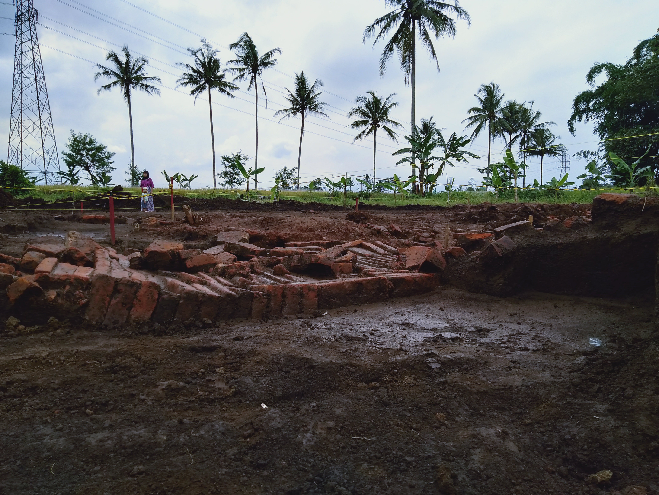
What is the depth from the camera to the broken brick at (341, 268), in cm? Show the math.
Opposite edges: (330, 268), (352, 267)
Actual span parallel to the image plane ≈ 28.0 cm
Apparent span = √((352 − 330)² + (268 − 267)²) = 22 px
Focal length ≈ 400 px
Depth = focal length × actual span / apparent span = 400 × 28.0 / 22 = 509.1 cm
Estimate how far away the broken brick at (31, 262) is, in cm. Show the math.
Opposite edges: (38, 252), (23, 271)
Actual span parallel to the image plane ≈ 23.1 cm
Apparent span = √((38 − 23)² + (271 − 252)²) = 24 px
Depth = focal length × actual span / apparent span = 400 × 23.1 / 24 = 385.0 cm
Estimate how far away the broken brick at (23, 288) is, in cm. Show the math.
Opposite edges: (7, 296), (40, 286)
Actual span parallel to the image plane ≈ 28.5 cm
Apparent span = √((40 − 7)² + (296 − 286)²) = 34 px
Depth = focal length × actual span / apparent span = 400 × 28.5 / 34 = 335.3 cm
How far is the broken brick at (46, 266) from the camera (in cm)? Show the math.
Opposite edges: (34, 273), (57, 259)
Actual span parallel to the image plane ≈ 24.6 cm
Apparent span = √((57 − 34)² + (273 − 259)²) = 27 px
Depth = focal length × actual span / apparent span = 400 × 24.6 / 27 = 364.4 cm
